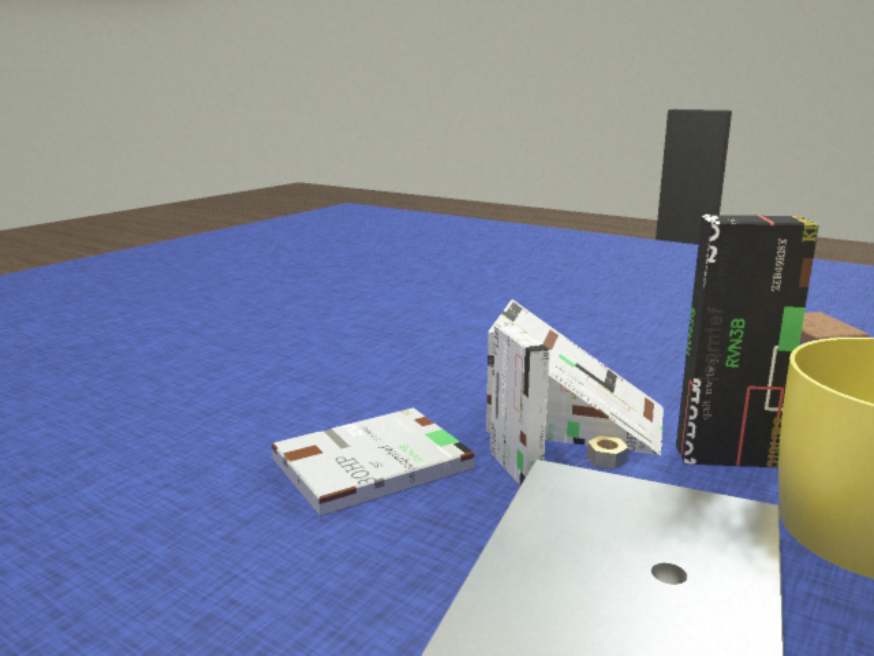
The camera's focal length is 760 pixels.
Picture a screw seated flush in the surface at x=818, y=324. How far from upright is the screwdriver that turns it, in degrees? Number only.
0
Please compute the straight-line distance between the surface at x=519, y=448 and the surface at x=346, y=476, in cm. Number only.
7.7
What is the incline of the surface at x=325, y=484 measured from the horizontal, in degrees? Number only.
0
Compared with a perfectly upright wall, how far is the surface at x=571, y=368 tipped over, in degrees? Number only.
58
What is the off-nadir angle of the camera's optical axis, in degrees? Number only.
71
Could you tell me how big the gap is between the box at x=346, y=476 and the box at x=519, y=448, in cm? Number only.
1.3
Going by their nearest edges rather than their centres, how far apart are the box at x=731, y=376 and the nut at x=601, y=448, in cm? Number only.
2.7
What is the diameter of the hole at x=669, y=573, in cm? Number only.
1.2
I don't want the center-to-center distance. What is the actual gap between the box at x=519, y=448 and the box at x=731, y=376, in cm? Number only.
7.3
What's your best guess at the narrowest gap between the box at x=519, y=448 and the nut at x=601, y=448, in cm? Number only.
3.2
